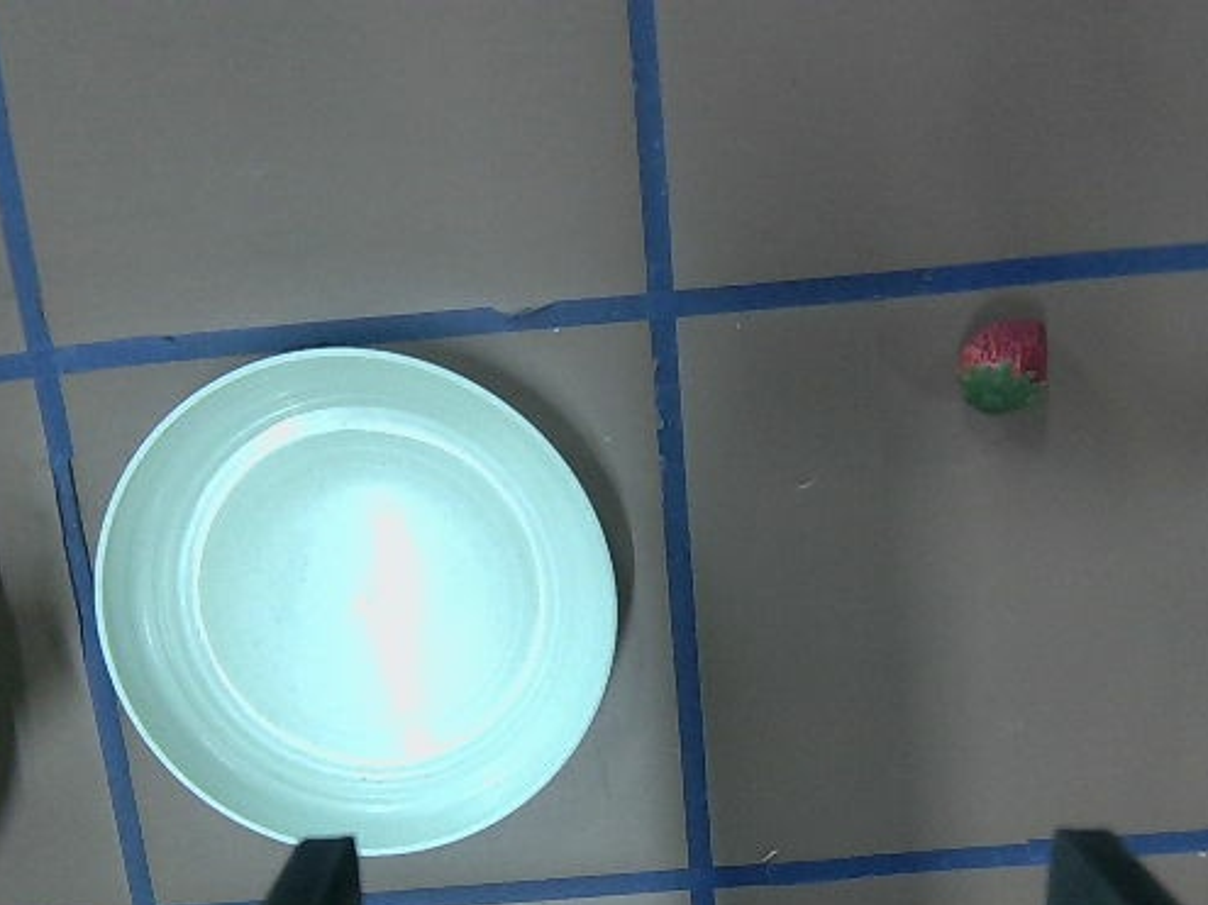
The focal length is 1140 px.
How wide is the strawberry located at <1004, 364> from the gripper's point of view? 2.9 centimeters
Compute the norm of the vector from the plate located at <359, 584> to the strawberry located at <1004, 364>. 25.5 centimeters
